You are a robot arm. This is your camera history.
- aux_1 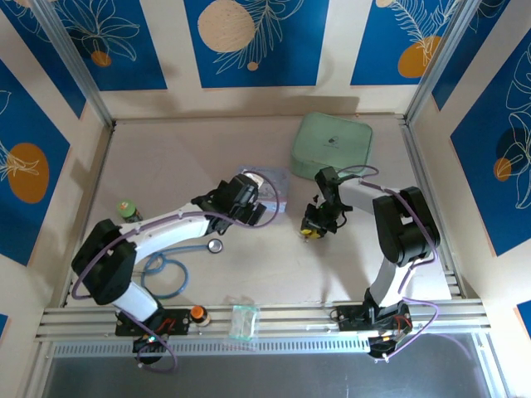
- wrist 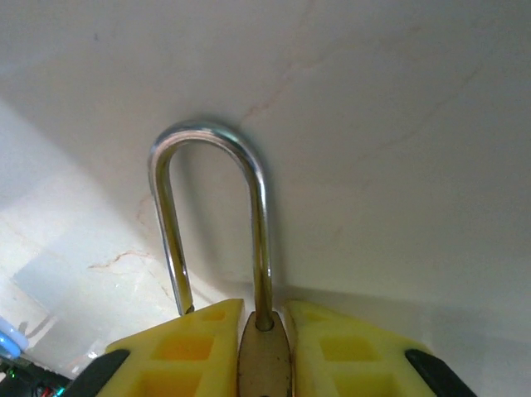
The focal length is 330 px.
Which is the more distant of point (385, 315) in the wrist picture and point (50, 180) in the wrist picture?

point (50, 180) in the wrist picture

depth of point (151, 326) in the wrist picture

~0.146 m

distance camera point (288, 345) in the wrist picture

~0.080 m

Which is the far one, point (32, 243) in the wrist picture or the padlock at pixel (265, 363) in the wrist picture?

point (32, 243) in the wrist picture

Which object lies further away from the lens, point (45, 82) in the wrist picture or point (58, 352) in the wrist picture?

point (58, 352) in the wrist picture

